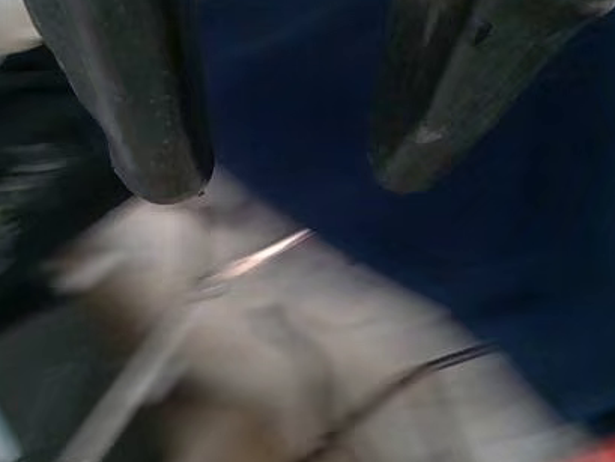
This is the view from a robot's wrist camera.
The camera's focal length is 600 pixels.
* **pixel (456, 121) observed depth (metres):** 0.078
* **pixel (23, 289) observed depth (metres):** 0.869
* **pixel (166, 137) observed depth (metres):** 0.075
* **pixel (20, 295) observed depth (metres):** 0.873
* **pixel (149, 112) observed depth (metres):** 0.070
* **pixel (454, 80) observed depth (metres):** 0.073
